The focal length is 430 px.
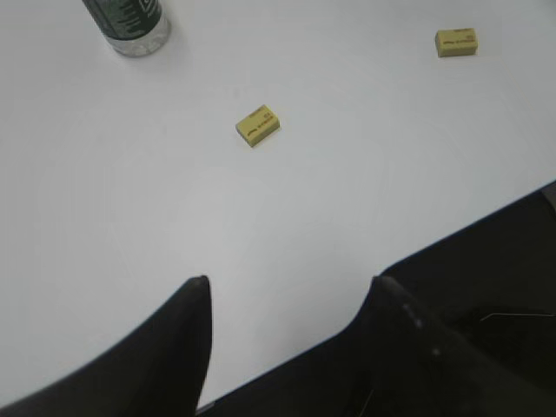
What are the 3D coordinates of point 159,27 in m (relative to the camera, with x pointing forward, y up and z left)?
(0.393, 0.151, 0.108)

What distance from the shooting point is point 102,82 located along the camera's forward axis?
396 mm

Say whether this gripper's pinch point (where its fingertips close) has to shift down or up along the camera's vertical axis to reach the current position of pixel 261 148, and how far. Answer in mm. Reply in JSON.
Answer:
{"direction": "up", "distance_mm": 72}

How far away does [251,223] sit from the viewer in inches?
13.20

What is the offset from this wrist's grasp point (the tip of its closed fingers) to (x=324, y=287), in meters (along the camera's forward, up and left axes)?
(0.194, -0.034, -0.031)

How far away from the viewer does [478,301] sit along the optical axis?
37.38 inches

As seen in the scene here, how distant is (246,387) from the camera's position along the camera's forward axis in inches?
11.65

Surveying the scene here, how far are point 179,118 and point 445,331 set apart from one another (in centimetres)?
32.6

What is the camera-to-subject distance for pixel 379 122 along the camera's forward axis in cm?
36.3

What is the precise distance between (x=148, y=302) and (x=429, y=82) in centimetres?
29.4

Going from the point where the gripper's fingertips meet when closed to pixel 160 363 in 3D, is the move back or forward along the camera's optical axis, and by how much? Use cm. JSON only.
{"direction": "back", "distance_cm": 4.3}

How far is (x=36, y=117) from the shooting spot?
0.385 m

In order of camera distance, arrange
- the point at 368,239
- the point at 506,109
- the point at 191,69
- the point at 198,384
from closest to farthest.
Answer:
the point at 198,384 → the point at 368,239 → the point at 506,109 → the point at 191,69

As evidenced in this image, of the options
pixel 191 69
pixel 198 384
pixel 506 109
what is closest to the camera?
pixel 198 384

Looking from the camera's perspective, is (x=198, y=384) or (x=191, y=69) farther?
(x=191, y=69)

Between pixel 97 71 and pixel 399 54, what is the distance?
0.911 feet

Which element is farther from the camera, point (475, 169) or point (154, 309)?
point (475, 169)

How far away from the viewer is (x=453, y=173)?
0.341 m

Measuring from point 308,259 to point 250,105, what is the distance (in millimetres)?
146

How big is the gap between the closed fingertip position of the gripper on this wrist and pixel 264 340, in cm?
19.5

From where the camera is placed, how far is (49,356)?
306 millimetres

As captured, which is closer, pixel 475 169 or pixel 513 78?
pixel 475 169

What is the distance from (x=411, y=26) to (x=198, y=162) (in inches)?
9.20

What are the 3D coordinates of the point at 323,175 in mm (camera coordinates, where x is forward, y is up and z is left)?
(348, 14, -37)

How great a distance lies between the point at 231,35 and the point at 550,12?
0.296 m

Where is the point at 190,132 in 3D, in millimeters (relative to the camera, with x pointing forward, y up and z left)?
(370, 52, 76)

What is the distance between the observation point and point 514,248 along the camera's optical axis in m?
0.986
